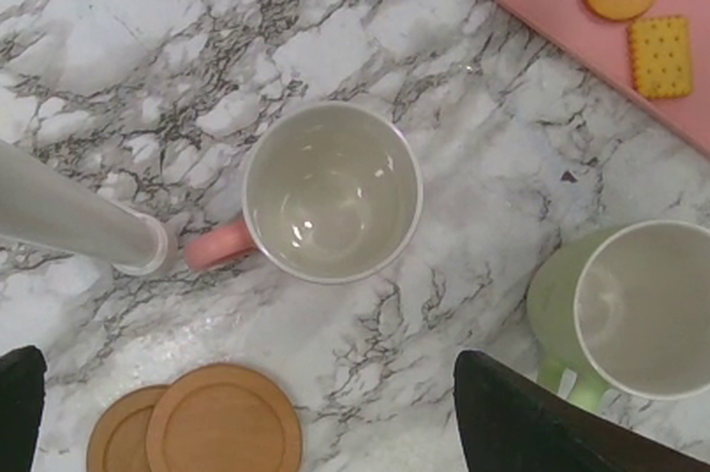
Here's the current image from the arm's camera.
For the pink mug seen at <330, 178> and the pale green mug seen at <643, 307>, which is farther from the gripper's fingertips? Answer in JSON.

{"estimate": "pale green mug"}

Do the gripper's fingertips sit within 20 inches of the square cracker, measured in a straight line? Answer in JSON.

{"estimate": true}

